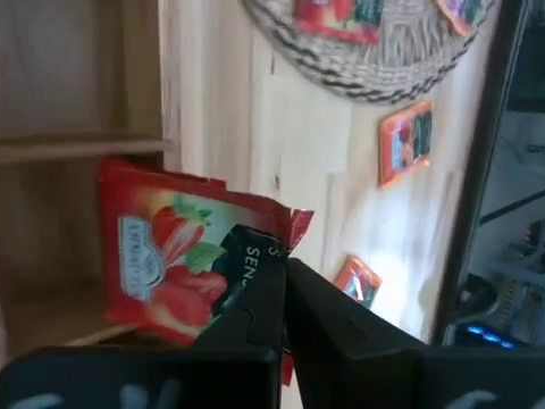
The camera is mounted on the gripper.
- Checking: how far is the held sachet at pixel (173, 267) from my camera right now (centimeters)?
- It's roughly 12.9 centimeters from the lens.
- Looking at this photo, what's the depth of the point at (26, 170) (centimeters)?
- That's 15.2 centimeters.
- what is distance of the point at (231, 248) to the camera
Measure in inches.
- Close to 4.6 inches.
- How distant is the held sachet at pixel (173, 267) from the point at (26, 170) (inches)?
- approx 3.2 inches
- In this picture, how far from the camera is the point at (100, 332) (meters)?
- Close to 0.145 meters.
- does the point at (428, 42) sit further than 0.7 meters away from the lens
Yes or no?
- No.
